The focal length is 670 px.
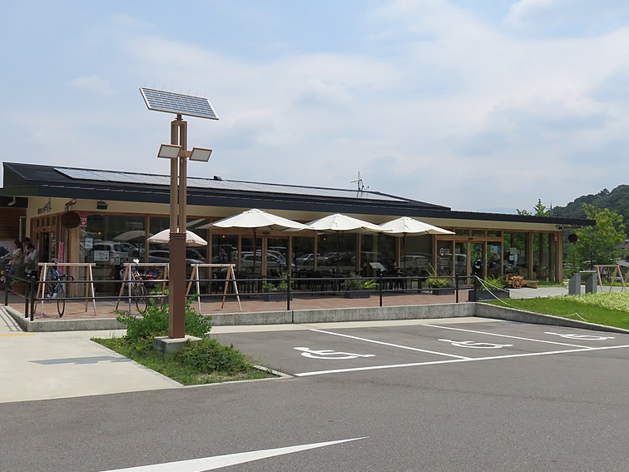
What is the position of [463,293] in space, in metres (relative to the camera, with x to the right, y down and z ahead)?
(5.06, 1.94, 22.54)

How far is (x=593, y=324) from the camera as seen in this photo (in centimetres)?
1579

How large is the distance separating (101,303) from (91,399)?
10.3 m

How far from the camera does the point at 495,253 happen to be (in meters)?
28.1

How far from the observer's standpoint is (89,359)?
9544mm

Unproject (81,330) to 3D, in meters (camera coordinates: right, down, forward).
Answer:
(-4.42, 1.80, 12.74)

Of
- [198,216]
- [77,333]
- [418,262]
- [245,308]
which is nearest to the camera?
[77,333]

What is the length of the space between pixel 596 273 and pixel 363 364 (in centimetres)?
1622

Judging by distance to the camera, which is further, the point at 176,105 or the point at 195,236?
the point at 195,236

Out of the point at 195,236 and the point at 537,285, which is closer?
the point at 195,236

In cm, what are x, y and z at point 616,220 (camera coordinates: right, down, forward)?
(1991, -104, 4378)

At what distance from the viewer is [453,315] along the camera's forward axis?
59.5 ft

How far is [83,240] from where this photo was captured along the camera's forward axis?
18535 millimetres

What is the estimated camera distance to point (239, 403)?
23.0 ft

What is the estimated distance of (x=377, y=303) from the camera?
18.3 meters

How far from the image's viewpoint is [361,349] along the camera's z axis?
11.5 meters

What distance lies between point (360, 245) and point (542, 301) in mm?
6906

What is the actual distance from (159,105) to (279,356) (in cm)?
421

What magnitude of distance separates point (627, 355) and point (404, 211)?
13.3 metres

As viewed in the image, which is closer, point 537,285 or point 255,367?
point 255,367

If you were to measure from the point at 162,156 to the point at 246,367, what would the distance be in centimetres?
327

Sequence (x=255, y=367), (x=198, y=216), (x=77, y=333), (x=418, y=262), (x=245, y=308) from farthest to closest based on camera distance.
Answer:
(x=418, y=262), (x=198, y=216), (x=245, y=308), (x=77, y=333), (x=255, y=367)

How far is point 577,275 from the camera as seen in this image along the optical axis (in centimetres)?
2199
